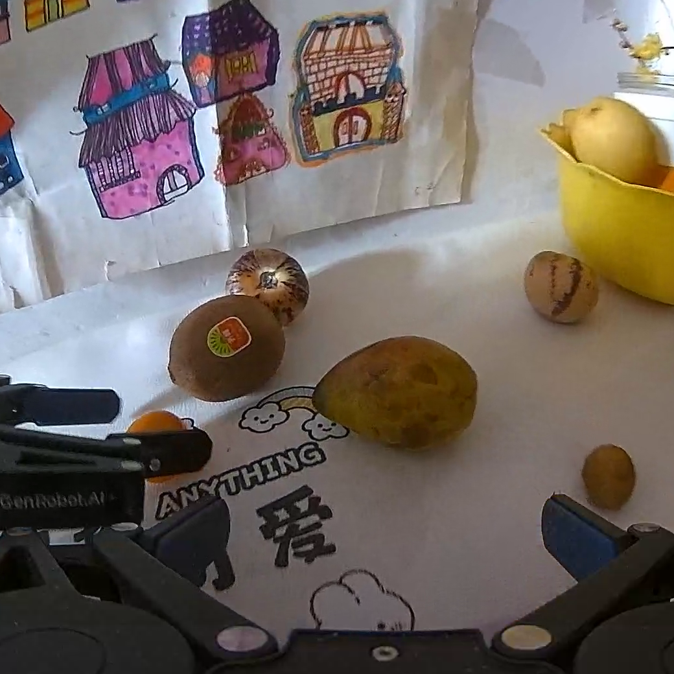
### The yellow fruit at pixel column 403, row 390 width (inches)? Digits only.
2.7

### Which is the far one, the yellow fruit at pixel column 403, row 390 or the yellow bowl at pixel column 669, row 250?
yellow bowl

### Next, the distance between the yellow fruit at pixel column 403, row 390 and the small brown fruit at pixel column 226, row 349. Measure in inches. Digits only.
3.6

